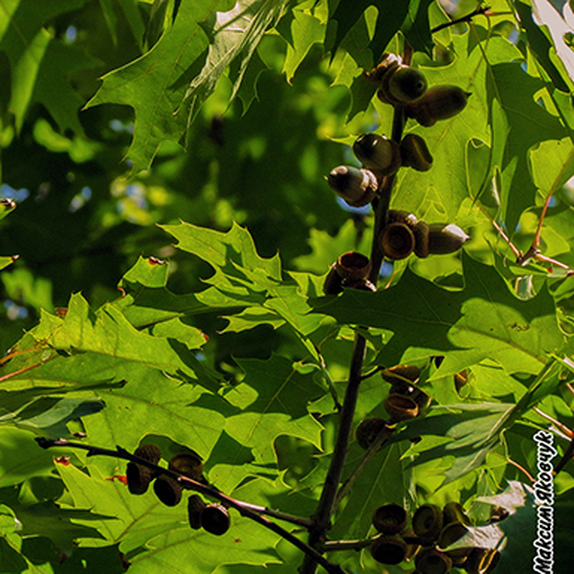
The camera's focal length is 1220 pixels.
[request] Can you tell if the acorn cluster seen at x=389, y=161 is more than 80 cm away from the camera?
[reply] no
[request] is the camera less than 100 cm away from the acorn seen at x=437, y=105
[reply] yes
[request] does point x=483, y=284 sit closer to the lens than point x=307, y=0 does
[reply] yes
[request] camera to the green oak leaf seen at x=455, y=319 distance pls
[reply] 44.0 cm
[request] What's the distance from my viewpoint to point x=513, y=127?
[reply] 50.6 cm
